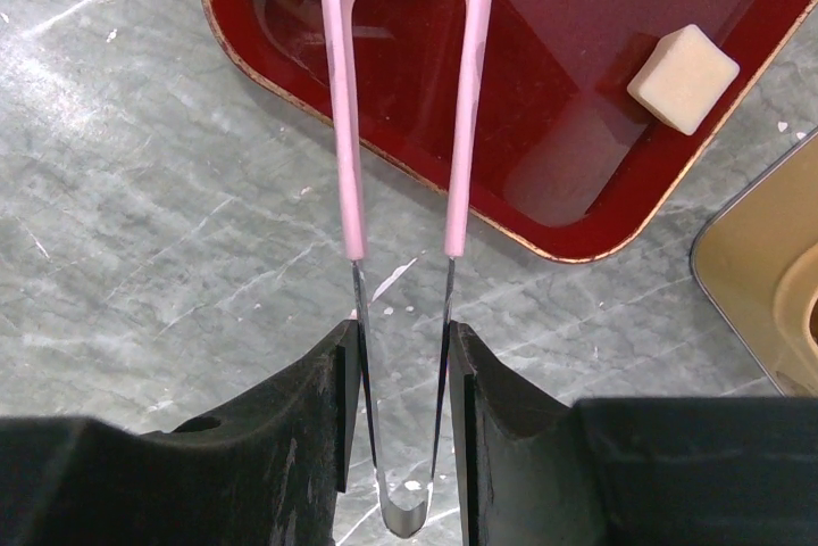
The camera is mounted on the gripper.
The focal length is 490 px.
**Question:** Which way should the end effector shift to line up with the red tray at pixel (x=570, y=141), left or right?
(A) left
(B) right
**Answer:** B

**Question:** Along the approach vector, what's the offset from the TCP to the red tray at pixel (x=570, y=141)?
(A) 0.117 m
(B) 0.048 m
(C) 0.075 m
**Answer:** C

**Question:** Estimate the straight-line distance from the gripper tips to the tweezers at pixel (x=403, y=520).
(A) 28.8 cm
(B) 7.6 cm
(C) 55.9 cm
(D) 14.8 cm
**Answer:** D

